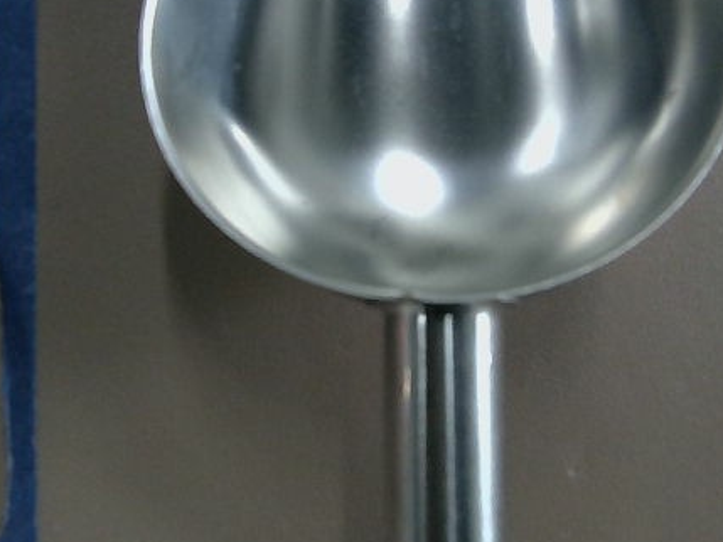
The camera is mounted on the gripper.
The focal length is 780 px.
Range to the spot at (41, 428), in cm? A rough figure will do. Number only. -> 17
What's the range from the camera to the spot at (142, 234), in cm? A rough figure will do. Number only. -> 17
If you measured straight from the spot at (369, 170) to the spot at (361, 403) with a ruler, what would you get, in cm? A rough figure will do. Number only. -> 5
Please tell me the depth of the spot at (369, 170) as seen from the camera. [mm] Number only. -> 152
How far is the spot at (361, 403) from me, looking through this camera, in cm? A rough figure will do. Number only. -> 17
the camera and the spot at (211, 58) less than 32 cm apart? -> yes
